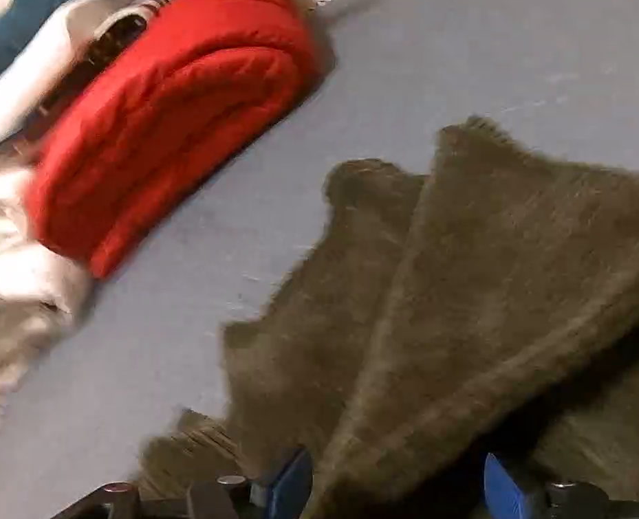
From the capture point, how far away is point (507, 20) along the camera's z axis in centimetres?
58.2

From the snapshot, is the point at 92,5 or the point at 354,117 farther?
the point at 92,5

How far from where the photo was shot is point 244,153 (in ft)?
2.924

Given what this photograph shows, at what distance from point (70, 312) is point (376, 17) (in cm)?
83.2

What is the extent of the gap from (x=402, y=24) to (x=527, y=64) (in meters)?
0.395

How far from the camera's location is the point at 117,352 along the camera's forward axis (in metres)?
0.755

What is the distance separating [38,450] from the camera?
2.624 ft

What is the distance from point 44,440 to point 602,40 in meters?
1.008

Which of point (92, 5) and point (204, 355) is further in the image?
point (92, 5)

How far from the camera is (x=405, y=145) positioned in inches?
21.10

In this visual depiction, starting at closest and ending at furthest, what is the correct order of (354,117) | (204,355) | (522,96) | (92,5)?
(522,96)
(204,355)
(354,117)
(92,5)

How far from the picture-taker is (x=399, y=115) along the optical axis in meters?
0.592

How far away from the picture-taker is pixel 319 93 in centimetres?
83.6

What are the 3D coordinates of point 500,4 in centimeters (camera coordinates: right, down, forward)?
(23.1, -36.2, 63.2)

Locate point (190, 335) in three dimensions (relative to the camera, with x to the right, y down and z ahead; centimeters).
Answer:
(-15.4, 8.6, 60.6)

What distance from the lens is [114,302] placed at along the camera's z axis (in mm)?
913

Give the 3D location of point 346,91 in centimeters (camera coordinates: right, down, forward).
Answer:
(3.4, -25.3, 75.9)

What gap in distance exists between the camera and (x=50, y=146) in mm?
908

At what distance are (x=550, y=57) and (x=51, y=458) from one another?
887 mm

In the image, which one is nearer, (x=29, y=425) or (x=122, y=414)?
(x=122, y=414)

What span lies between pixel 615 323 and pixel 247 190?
2.095 ft

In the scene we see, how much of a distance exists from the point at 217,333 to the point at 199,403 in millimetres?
88

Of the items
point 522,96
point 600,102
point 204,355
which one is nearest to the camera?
point 600,102
